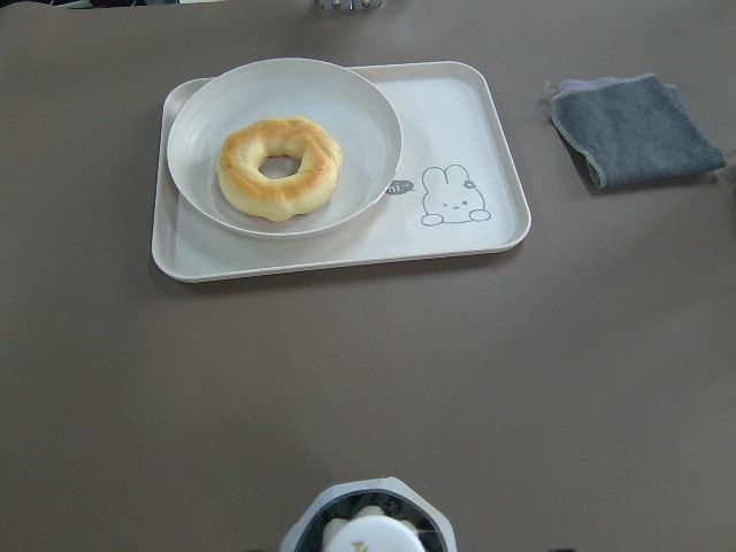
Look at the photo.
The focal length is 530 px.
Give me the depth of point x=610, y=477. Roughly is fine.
Estimated at 0.35 meters.
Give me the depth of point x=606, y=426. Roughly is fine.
Estimated at 0.37 meters.
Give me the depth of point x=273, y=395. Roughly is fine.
Estimated at 0.38 meters.
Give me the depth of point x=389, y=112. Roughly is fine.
Estimated at 0.48 meters.
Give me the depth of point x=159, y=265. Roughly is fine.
Estimated at 0.41 meters.
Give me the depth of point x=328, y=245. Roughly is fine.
Estimated at 0.43 meters.
